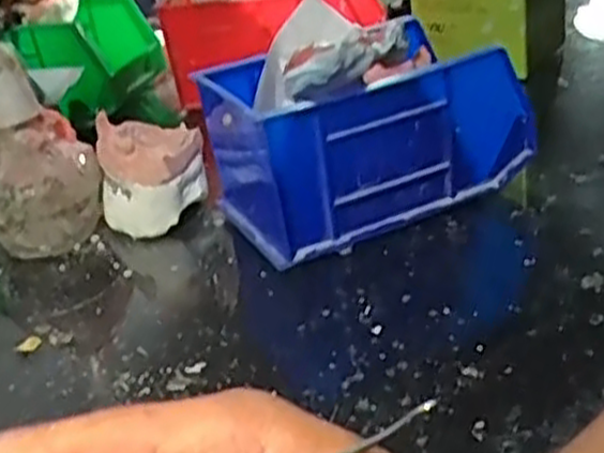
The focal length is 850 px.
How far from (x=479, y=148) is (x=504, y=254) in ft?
0.244

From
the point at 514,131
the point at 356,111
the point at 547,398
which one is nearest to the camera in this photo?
the point at 547,398

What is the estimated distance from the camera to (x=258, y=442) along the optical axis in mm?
161

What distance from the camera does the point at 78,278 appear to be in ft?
1.594

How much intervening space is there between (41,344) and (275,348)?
123 mm

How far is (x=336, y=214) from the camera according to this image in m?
0.465

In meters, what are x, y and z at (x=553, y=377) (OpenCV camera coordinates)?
(0.104, 0.063, 0.345)

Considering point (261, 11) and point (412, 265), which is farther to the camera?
point (261, 11)

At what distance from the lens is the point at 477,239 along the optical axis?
0.465 meters

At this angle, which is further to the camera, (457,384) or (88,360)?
(88,360)

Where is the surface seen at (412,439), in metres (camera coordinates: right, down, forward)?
(0.043, 0.084, 0.328)

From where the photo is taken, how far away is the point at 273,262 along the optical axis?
460 mm

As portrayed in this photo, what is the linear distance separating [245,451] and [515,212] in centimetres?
35.4

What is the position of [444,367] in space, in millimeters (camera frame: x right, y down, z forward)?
(62, 61, 362)

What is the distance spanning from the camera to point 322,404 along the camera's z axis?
360 millimetres

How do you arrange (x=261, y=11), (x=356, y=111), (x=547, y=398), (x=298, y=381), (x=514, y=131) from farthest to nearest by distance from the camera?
1. (x=261, y=11)
2. (x=514, y=131)
3. (x=356, y=111)
4. (x=298, y=381)
5. (x=547, y=398)

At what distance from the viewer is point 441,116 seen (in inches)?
18.58

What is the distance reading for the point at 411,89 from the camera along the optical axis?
45.6 centimetres

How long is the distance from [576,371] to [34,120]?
1.095ft

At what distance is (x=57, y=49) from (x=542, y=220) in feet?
1.345

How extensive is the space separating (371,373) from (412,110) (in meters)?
0.156

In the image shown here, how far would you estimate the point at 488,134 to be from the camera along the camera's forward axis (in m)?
0.486
